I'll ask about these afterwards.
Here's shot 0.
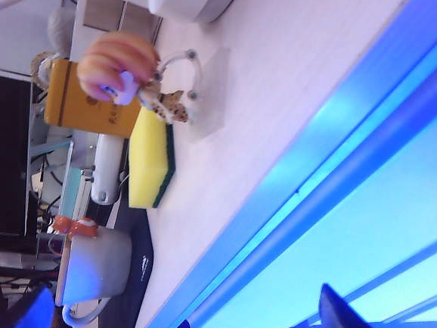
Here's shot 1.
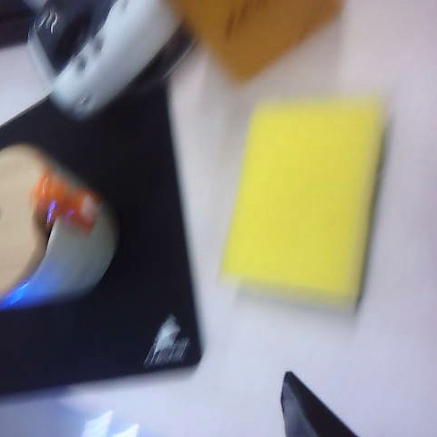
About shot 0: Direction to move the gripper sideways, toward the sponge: left.
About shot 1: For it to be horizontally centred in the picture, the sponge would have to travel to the left.
